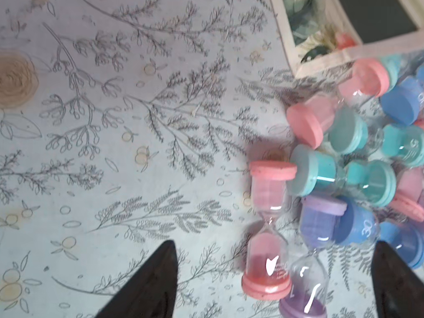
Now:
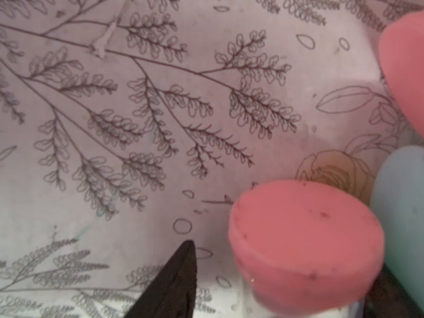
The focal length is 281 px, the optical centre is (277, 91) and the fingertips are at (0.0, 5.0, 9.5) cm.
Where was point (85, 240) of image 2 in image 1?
[181, 190]
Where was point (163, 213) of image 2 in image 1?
[213, 176]
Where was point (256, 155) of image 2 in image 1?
[248, 151]
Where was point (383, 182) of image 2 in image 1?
[293, 156]
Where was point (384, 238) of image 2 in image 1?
[293, 167]
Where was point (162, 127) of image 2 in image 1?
[214, 142]
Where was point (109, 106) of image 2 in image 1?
[195, 134]
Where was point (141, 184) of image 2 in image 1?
[205, 165]
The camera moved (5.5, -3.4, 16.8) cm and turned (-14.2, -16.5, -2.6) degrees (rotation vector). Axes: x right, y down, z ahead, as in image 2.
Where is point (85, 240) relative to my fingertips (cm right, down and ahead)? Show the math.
Same point in image 1: (181, 190)
Lens distortion: small
Corrected for the turn = (181, 190) rotated by (14.2, 16.5, 2.6) degrees = (266, 111)
Parallax in x = 266 - 85 = 181 px
Pixels from centre = 266 - 277 = -11 px
Depth = (focal length * move right - pixels from centre * move ahead) / parallax = (281 * 5.5 - (-11) * 16.8) / 181 = (1545.5 - (-184.8)) / 181 = 1730.3 / 181 = 9.6 cm
Right of the camera: about -6.6 cm
Down from the camera: about 4.7 cm
From the fingertips = (right, down, depth) - fingertips = (-6.6, 4.7, 9.6) - (0.0, 5.0, 9.5) = (-6.6, -0.3, 0.1) cm
Would closing now pinch that exact spot? no
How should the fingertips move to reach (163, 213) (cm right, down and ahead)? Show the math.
Same point in image 1: (213, 176)
Lens distortion: small
Corrected for the turn = (213, 176) rotated by (14.2, 16.5, 2.6) degrees = (294, 101)
Parallax in x = 294 - 163 = 131 px
Pixels from centre = 294 - 277 = 17 px
Depth = (focal length * move right - pixels from centre * move ahead) / parallax = (281 * 5.5 - 17 * 16.8) / 131 = (1545.5 - 285.6) / 131 = 1259.9 / 131 = 9.6 cm
Right of the camera: about -3.9 cm
Down from the camera: about 3.9 cm
From the fingertips = (right, down, depth) - fingertips = (-3.9, 3.9, 9.6) - (0.0, 5.0, 9.5) = (-3.9, -1.1, 0.1) cm
Would closing now pinch that exact spot? maybe
